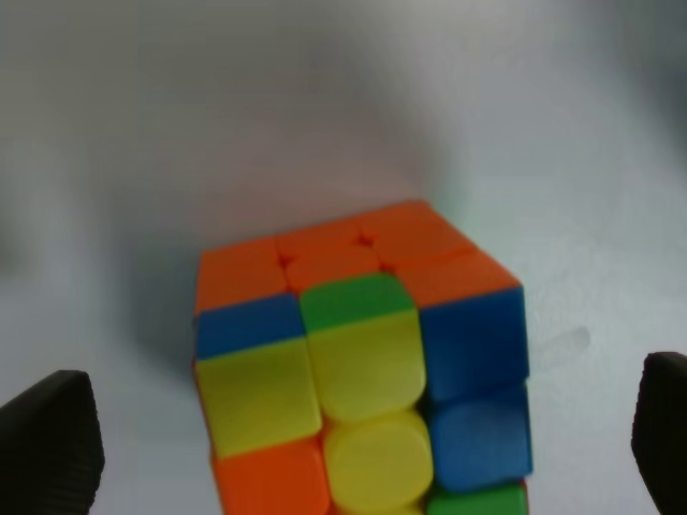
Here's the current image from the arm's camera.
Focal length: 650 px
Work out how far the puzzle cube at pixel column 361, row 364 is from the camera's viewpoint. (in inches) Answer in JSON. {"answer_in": 4.3}
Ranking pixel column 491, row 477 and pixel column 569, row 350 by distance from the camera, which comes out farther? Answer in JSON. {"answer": "pixel column 569, row 350"}
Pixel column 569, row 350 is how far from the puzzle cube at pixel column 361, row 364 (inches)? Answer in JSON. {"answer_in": 3.7}
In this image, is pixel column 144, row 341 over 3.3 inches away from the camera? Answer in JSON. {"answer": true}
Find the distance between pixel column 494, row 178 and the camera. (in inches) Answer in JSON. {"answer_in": 6.4}
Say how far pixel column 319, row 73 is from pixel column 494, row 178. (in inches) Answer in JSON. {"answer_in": 2.0}
